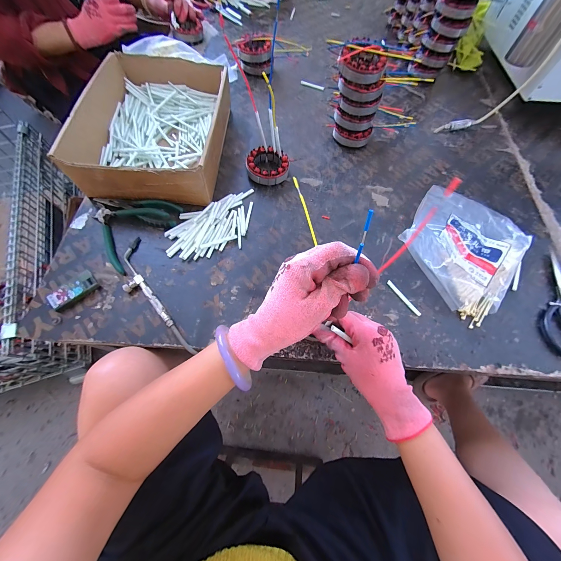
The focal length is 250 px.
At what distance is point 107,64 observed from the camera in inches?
19.14

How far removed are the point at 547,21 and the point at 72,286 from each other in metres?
1.030

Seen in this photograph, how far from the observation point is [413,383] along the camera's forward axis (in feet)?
2.414

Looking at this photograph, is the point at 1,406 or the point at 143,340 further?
the point at 1,406

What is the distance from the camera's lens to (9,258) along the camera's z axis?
611 mm

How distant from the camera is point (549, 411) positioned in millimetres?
858

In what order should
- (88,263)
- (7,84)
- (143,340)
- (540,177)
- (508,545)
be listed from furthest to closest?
(7,84)
(540,177)
(88,263)
(143,340)
(508,545)

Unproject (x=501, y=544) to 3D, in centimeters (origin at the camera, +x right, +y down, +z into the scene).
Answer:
(19.2, 22.9, 21.5)

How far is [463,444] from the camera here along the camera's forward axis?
51.0 centimetres

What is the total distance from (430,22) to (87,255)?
944 millimetres

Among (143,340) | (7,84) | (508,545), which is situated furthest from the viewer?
(7,84)

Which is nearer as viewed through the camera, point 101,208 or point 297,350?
point 297,350

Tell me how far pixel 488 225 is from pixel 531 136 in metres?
0.348

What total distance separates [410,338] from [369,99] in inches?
18.40

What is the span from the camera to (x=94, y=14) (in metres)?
0.609

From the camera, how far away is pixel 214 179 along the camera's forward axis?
19.29 inches

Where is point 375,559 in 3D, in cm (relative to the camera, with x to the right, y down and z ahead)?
(13.0, 38.2, 34.0)

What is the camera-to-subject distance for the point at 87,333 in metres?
0.367

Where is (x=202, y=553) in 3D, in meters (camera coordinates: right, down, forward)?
(-0.097, 0.342, 0.311)

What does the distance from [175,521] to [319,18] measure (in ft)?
4.235

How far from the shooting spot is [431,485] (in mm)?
237

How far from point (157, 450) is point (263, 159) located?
51.3cm

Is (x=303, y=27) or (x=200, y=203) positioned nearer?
(x=200, y=203)
